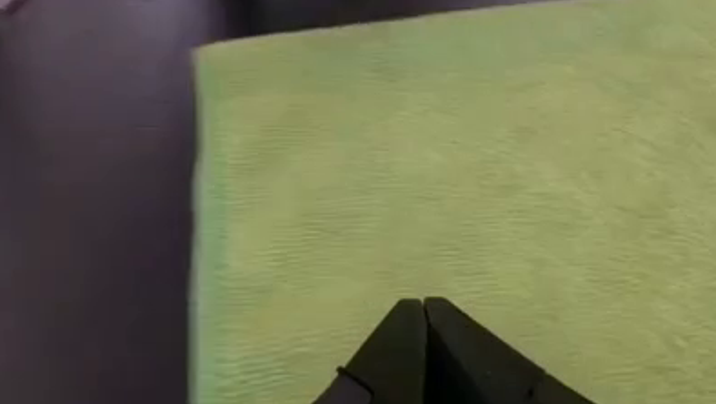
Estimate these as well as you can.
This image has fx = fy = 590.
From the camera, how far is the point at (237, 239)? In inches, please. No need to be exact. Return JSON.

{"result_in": 6}

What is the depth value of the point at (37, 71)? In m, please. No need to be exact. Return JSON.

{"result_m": 0.22}

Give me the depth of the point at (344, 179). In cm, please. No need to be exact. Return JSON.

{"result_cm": 18}

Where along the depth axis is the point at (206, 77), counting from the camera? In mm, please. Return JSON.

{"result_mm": 212}

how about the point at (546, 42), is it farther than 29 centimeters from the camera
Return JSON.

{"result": false}

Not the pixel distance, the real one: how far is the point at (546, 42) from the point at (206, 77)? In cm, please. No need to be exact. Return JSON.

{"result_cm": 12}

